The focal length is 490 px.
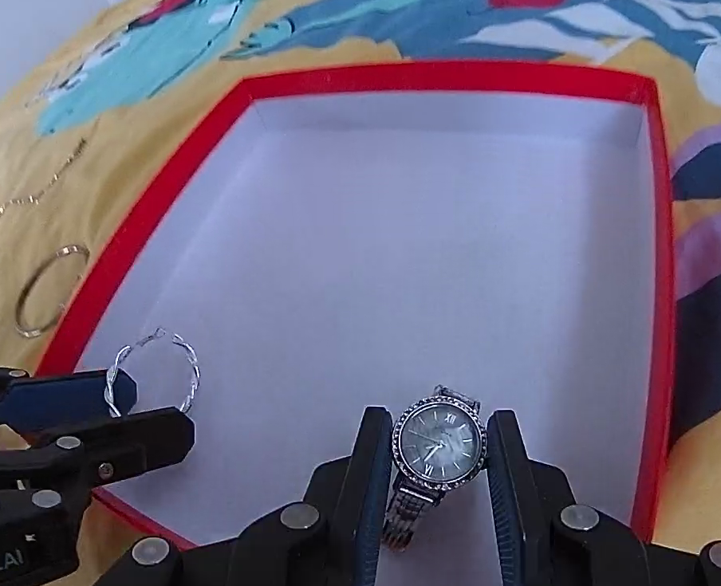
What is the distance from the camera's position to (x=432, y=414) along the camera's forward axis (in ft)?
0.414

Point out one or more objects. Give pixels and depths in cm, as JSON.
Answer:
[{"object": "silver wristwatch", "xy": [438, 444], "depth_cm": 12.2}]

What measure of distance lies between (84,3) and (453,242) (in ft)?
8.310

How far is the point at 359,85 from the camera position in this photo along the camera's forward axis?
22.0 cm

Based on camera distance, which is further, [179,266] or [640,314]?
[179,266]

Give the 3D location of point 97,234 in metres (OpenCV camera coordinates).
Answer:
(-0.169, -0.037, 0.280)

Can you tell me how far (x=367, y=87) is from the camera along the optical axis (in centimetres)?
21.9

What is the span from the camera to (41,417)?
141 mm

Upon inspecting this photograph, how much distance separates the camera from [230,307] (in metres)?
0.199

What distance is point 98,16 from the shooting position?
3.122ft

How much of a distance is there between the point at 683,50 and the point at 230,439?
0.291 meters

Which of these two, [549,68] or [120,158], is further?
[120,158]

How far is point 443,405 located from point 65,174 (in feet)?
1.247

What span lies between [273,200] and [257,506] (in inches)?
5.55

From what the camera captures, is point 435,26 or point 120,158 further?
point 120,158

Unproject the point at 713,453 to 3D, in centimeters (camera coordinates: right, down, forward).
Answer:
(8.7, 4.1, 9.5)

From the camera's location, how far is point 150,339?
0.661 feet

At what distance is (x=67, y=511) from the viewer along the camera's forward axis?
84 mm
